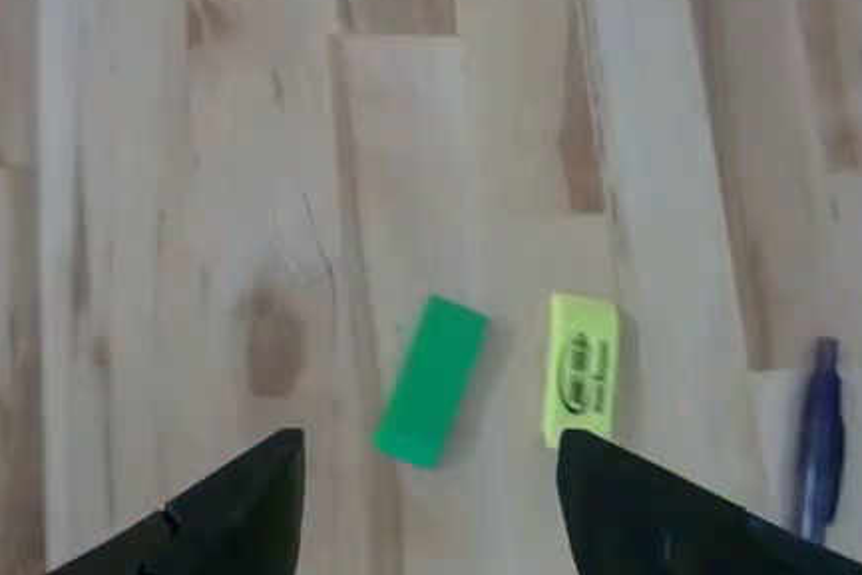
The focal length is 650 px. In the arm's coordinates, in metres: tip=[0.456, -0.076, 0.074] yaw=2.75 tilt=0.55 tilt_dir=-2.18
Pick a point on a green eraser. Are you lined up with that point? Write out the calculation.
Green eraser: at (413, 430)
Going straight down, the gripper lands at: (383, 465)
Gap right in the picture ~ 0.009 m
Gap up in the picture ~ 0.010 m
Picture right, in the arm's axes = (cos(yaw), sin(yaw)) = (cos(2.75), sin(2.75)) = (-0.924, 0.382)
Picture up, in the arm's axes = (-sin(yaw), cos(yaw)) = (-0.382, -0.924)
Move = gap right * picture right + gap up * picture up = 0.009 * (-0.924, 0.382) + 0.010 * (-0.382, -0.924) = (-0.012, -0.006) m
Target = tip + move = (0.456, -0.076) + (-0.012, -0.006) = (0.444, -0.082) m
Distance to move = sqrt((-0.012)**2 + (-0.006)**2) = 0.013 m
Lined up (within 0.02 m)? 0.013 < 0.02, so yes
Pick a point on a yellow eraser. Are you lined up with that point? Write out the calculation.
Yellow eraser: at (582, 375)
Going straight down, the gripper lands at: (383, 465)
Gap right in the picture ~ 0.062 m
Gap up in the picture ~ 0.028 m
Picture right, in the arm's axes = (cos(yaw), sin(yaw)) = (cos(2.75), sin(2.75)) = (-0.924, 0.382)
Picture up, in the arm's axes = (-sin(yaw), cos(yaw)) = (-0.382, -0.924)
Move = gap right * picture right + gap up * picture up = 0.062 * (-0.924, 0.382) + 0.028 * (-0.382, -0.924) = (-0.068, -0.002) m
Target = tip + move = (0.456, -0.076) + (-0.068, -0.002) = (0.388, -0.078) m
Distance to move = sqrt((-0.068)**2 + (-0.002)**2) = 0.068 m
Lined up (within 0.02 m)? 0.068 >= 0.02, so no
